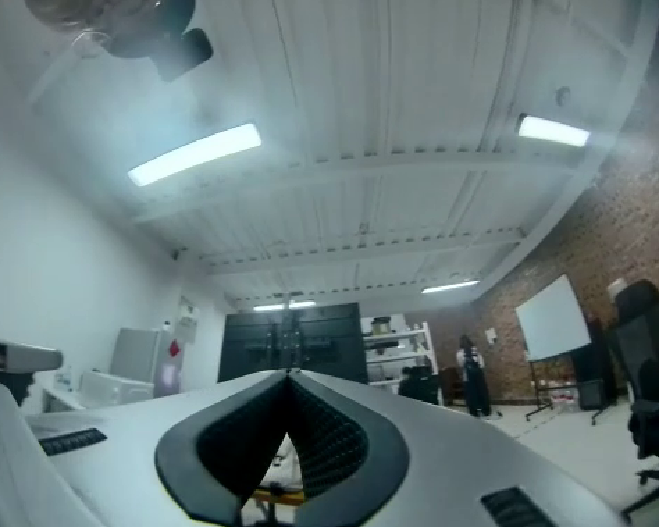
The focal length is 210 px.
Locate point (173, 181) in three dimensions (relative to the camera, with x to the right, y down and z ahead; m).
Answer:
(-1.998, -1.090, 2.159)

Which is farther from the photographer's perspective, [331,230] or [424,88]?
[331,230]

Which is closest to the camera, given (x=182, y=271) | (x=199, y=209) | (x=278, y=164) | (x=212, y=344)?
(x=278, y=164)

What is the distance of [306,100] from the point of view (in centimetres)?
173.1

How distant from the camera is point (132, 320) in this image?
210.4cm

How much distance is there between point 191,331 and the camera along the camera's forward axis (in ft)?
10.509

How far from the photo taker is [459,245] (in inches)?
156.00

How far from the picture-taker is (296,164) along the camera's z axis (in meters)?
2.359

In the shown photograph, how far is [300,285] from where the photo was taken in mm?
5192

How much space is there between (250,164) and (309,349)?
2.156 m

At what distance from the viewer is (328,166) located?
233.0 cm

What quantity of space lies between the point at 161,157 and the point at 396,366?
6.477 metres

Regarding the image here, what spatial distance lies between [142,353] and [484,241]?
596.2 centimetres

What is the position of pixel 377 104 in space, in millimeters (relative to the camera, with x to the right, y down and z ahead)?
(542, -1601, 1862)

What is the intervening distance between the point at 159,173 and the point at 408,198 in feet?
10.503

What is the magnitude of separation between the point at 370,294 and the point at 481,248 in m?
2.986

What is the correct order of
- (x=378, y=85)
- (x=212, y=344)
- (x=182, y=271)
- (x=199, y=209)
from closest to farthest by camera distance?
1. (x=378, y=85)
2. (x=199, y=209)
3. (x=182, y=271)
4. (x=212, y=344)

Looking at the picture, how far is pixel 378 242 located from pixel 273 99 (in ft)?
9.693

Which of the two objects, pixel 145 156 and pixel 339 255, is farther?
pixel 339 255

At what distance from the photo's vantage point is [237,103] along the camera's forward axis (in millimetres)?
1601

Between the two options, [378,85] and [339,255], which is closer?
[378,85]

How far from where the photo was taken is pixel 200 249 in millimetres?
3474

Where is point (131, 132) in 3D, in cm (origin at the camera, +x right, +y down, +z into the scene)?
(-210.7, -147.4, 145.1)
